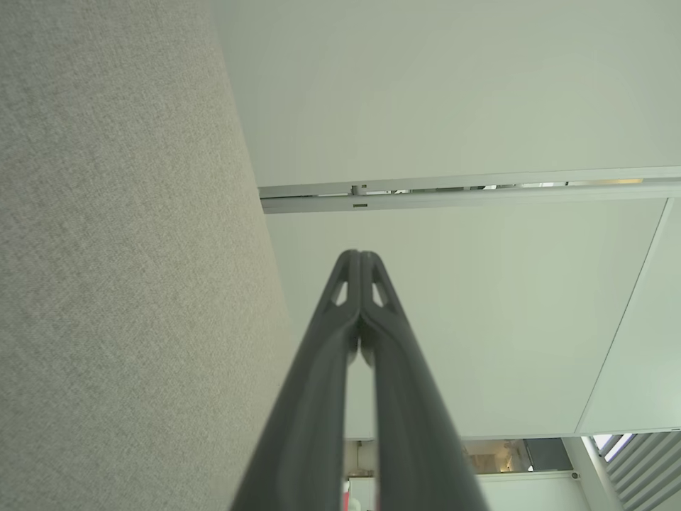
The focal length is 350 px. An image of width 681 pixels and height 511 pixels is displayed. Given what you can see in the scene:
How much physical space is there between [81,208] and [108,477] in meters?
0.154

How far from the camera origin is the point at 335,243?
90.2 cm

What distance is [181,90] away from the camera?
273mm

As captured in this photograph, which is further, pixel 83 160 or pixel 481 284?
pixel 481 284

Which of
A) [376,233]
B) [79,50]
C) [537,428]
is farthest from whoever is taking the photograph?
[537,428]

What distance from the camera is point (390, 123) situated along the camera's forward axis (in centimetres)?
73.0

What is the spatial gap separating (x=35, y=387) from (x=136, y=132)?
15.5 cm

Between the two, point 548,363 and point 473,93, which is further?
point 548,363

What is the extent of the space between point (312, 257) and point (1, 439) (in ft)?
2.611

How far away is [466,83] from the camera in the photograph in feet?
2.216

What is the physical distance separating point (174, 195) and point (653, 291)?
1181mm

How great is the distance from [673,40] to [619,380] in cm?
99.5

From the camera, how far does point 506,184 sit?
2.576 ft

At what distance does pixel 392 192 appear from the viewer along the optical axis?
0.820m

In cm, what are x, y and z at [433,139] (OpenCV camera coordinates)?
(20.5, -25.5, 74.3)

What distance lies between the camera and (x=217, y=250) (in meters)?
0.327

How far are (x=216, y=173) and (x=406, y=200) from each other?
573 millimetres

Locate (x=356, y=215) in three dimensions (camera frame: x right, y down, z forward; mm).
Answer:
(41, -101, 857)

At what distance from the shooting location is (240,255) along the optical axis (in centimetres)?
37.9

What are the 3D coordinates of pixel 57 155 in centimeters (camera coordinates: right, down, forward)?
(-13.9, -4.9, 16.6)

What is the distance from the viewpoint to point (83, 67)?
0.588 ft

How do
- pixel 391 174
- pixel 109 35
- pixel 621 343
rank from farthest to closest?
pixel 621 343, pixel 391 174, pixel 109 35

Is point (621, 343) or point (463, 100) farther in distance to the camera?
point (621, 343)
